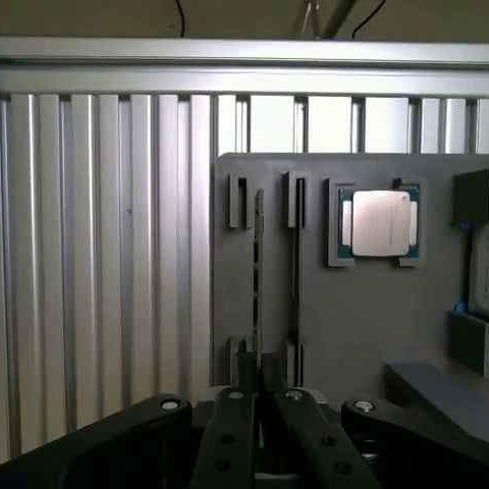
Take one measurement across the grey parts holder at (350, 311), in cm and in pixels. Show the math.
True size ≈ 17.1 cm
Edges: (214, 280), (463, 280)
Size in pixels = 463 - 214 = 249 px
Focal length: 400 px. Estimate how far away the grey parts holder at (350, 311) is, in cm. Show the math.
Depth = focal length × true size / size in pixels = 400 × 17.1 / 249 = 27.5 cm
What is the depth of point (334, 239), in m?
0.261
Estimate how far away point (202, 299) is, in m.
0.279
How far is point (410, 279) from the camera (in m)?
0.273
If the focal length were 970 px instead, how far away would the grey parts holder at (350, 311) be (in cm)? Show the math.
Depth = focal length × true size / size in pixels = 970 × 17.1 / 249 = 66.6 cm
